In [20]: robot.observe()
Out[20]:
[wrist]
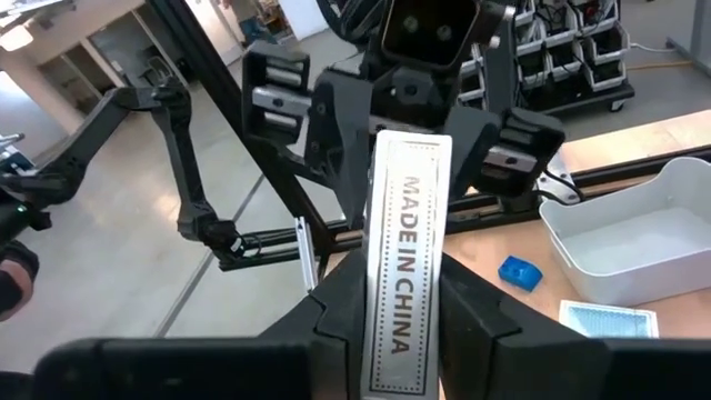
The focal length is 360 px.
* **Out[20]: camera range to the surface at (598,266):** 469 millimeters
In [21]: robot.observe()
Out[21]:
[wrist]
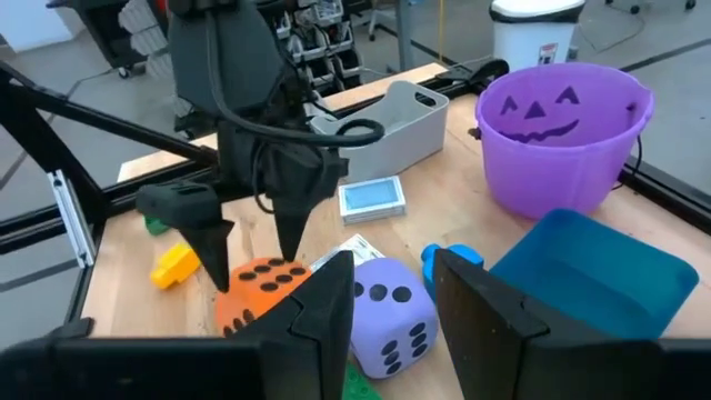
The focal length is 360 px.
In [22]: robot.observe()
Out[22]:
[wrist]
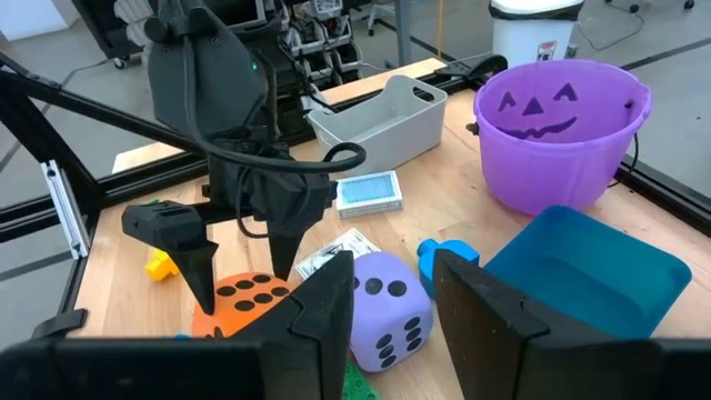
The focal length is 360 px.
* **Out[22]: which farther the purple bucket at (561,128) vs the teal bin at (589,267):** The purple bucket
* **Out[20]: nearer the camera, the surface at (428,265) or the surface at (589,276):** The surface at (428,265)
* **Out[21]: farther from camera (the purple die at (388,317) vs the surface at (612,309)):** The surface at (612,309)
